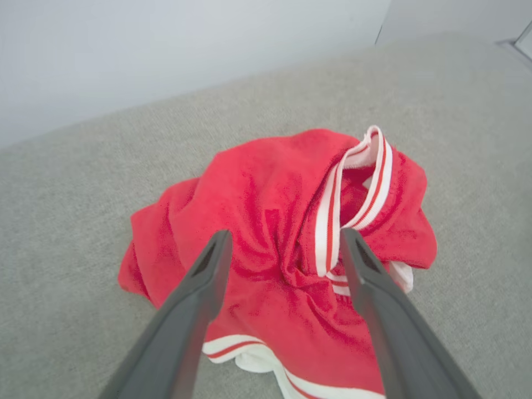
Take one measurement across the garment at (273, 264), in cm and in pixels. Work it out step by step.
Physical span ≈ 18.0 cm
Opposite edges: (237, 364), (322, 129)
Span in pixels = sqrt((322 - 237)^2 + (364 - 129)^2) = 250 px
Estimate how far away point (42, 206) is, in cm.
23.6
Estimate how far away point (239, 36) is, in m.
0.470
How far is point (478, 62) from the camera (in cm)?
45.7
